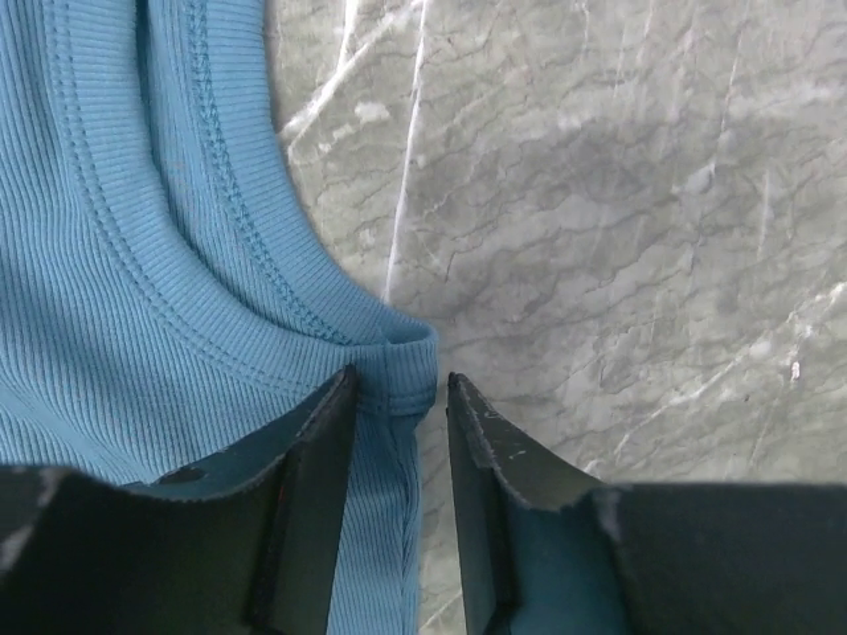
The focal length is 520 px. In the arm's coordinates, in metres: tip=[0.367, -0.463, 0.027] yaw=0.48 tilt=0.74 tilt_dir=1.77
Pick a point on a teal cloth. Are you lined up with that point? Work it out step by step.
Teal cloth: pixel (178, 304)
Spot straight below the gripper: (399, 380)
Offset right in the image ≈ -0.060 m
Offset up in the image ≈ 0.022 m
Image right, in the arm's axes = (cos(yaw), sin(yaw)) = (cos(0.48), sin(0.48)) = (0.887, 0.462)
Image up, in the arm's axes = (-sin(yaw), cos(yaw)) = (-0.462, 0.887)
Move = offset right × image right + offset up × image up = -0.060 × (0.887, 0.462) + 0.022 × (-0.462, 0.887) = (-0.063, -0.008) m
Goal = tip + move = (0.367, -0.463) + (-0.063, -0.008) = (0.304, -0.471) m
Distance to move = √((-0.063)² + (-0.008)²) = 0.064 m
Lined up (within 0.02 m)? 0.064 ≥ 0.02, so no
